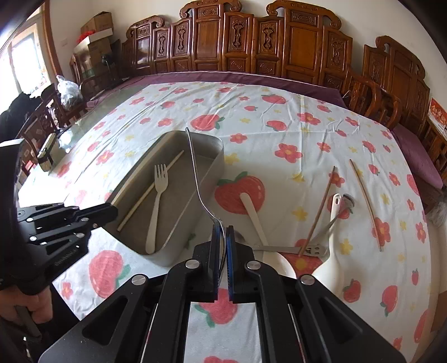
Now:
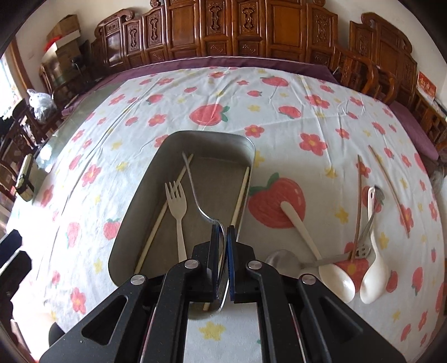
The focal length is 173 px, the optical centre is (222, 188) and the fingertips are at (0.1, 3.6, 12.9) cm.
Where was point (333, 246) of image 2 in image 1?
[284, 238]
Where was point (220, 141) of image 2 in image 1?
[203, 141]
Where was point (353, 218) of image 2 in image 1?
[311, 218]
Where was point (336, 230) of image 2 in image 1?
[290, 225]
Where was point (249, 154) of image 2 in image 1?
[220, 153]
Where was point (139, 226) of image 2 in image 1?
[129, 193]
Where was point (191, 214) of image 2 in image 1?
[169, 191]
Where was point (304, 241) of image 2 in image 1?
[254, 227]
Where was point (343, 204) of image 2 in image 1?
[303, 204]
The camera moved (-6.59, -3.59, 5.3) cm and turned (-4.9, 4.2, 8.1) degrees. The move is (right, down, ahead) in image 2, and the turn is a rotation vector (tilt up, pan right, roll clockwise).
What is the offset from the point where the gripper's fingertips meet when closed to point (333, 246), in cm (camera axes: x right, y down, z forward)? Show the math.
In image 1: (284, 238)
Lens distortion: too large to triangulate
Estimated depth ~ 17.8 cm
Right of the camera ~ 14.3 cm
Down from the camera ~ 7.4 cm
Offset = (right, down, depth) - fingertips = (14.3, 7.4, 17.8) - (0.1, 3.6, 12.9) = (14.2, 3.8, 4.9) cm
Between the fingers? no
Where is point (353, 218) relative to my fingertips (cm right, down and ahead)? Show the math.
In image 1: (311, 218)
Lens distortion: too large to triangulate
Estimated depth ~ 19.2 cm
Right of the camera ~ 18.7 cm
Down from the camera ~ 4.3 cm
Offset = (right, down, depth) - fingertips = (18.7, 4.3, 19.2) - (0.1, 3.6, 12.9) = (18.6, 0.7, 6.3) cm
Between the fingers? no
